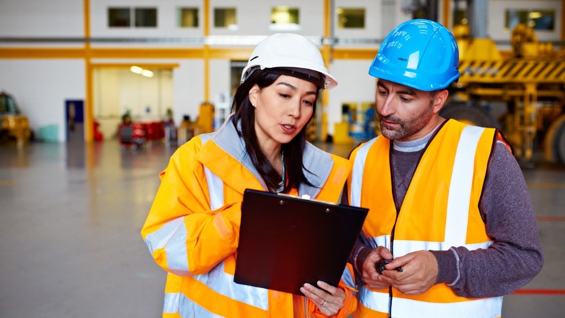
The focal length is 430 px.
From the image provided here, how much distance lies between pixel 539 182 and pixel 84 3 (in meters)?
19.3

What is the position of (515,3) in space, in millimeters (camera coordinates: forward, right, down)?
(18766, 10153, -6747)

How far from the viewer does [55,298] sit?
330 centimetres

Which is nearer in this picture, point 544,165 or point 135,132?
point 544,165

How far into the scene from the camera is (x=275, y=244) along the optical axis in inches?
48.7

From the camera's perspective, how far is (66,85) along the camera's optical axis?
19891 mm

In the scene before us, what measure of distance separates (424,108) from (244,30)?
18718 millimetres

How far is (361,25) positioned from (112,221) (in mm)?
16486

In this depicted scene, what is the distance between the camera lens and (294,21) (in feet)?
63.6

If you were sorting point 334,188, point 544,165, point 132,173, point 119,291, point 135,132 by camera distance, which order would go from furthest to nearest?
1. point 135,132
2. point 544,165
3. point 132,173
4. point 119,291
5. point 334,188

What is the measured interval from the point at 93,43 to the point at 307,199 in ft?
69.3

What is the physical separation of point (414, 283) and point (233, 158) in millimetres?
702

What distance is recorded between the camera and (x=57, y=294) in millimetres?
3371

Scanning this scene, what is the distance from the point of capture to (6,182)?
811 centimetres

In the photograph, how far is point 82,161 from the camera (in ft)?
38.6

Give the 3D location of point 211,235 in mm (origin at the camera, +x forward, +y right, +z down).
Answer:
(1299, -214, 230)

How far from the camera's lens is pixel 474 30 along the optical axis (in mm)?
9508

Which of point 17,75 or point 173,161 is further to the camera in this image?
point 17,75

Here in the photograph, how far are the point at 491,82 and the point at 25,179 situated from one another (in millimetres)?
9904

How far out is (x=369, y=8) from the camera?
19094mm

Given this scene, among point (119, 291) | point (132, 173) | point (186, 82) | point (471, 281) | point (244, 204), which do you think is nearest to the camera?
point (244, 204)

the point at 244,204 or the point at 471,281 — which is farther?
the point at 471,281

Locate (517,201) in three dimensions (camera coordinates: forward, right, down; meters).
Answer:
(1.35, 0.73, 0.13)
